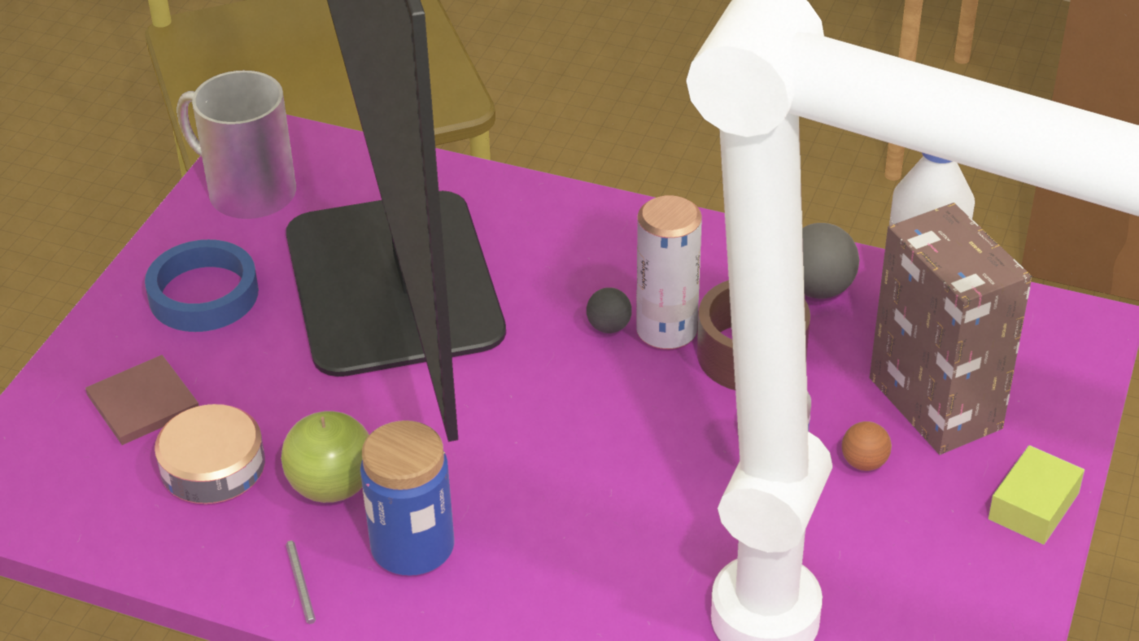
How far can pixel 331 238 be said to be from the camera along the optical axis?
1.794m

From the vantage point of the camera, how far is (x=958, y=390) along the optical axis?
1.551m

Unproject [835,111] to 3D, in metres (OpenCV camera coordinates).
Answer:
(0.151, -0.119, 1.114)

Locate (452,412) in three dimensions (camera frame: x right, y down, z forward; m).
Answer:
(-0.086, 0.068, 1.450)

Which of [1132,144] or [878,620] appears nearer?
[1132,144]

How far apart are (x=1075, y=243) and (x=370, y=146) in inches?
67.26

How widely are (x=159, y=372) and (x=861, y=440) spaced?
23.38 inches

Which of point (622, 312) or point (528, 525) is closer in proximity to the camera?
point (528, 525)

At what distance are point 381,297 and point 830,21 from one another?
2166mm

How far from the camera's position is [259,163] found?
1.794 meters

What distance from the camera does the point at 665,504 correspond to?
1.561m

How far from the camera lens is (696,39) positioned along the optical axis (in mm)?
3686

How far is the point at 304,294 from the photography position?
5.705 feet

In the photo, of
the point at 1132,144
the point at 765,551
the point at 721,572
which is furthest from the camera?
the point at 721,572

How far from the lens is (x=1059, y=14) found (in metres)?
3.728

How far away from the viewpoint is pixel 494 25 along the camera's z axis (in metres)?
3.731

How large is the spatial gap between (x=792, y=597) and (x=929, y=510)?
0.600 ft

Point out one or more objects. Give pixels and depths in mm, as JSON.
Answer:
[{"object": "tile", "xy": [141, 398], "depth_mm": 1646}, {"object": "ball", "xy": [827, 260], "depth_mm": 1691}]
